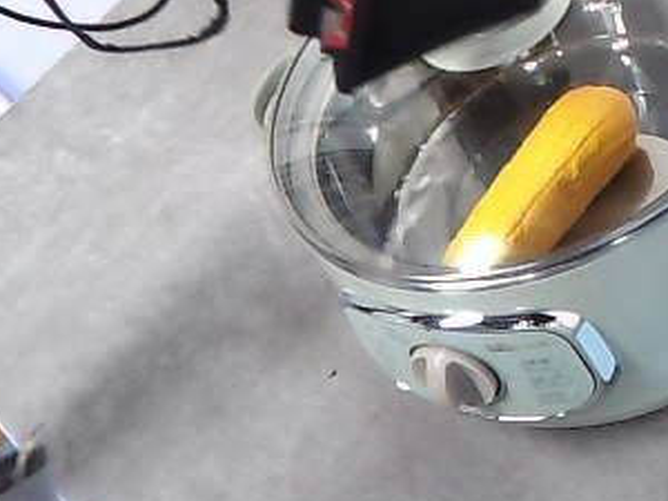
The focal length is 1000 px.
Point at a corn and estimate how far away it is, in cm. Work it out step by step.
Position in the image: (577, 145)
Edges: (511, 159), (580, 214)
Size in pixels = sqrt((580 - 511)^2 + (214 - 159)^2) = 88 px
Physical size: about 4.3 cm
Depth = focal length * physical size / size in pixels = 1000 * 4.3 / 88 = 48.9 cm
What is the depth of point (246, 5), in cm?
82.1
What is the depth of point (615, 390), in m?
0.420
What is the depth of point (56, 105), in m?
0.850
